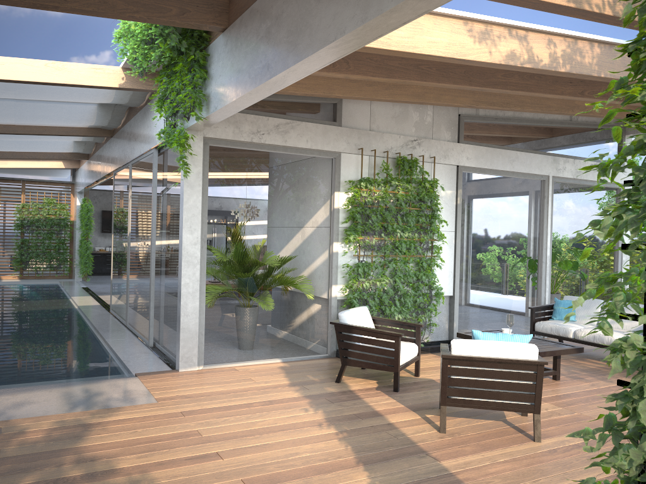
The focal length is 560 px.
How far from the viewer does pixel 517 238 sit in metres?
8.85

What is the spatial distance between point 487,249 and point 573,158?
7.95ft

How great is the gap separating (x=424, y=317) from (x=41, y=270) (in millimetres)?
13910

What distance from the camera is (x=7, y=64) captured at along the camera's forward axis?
6.51 meters

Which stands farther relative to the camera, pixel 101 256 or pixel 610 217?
pixel 101 256

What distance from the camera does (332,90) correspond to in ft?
21.5

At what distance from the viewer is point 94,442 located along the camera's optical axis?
4.09 m

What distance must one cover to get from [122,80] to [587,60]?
552 cm

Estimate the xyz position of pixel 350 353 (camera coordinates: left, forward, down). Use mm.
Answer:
(-289, 5890, 1172)

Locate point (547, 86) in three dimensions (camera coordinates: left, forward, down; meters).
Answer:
(-2.82, 7.03, -1.95)

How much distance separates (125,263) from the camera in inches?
373

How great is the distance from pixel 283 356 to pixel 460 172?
372 centimetres

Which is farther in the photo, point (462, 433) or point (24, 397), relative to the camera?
point (24, 397)

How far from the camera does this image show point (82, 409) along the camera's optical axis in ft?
15.9

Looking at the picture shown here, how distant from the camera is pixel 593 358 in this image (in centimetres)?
761

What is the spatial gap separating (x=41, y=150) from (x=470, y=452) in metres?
12.8

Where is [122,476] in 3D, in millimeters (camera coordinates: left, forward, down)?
(1274, 3547, 1486)

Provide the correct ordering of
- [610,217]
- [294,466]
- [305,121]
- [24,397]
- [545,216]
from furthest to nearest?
[545,216], [305,121], [24,397], [294,466], [610,217]

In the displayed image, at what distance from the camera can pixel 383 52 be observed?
4.90m

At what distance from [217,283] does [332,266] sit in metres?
1.53

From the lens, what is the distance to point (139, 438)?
4.19 m

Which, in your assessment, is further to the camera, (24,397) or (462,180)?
(462,180)

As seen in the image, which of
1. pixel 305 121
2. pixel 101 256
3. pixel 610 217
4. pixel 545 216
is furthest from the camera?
pixel 101 256
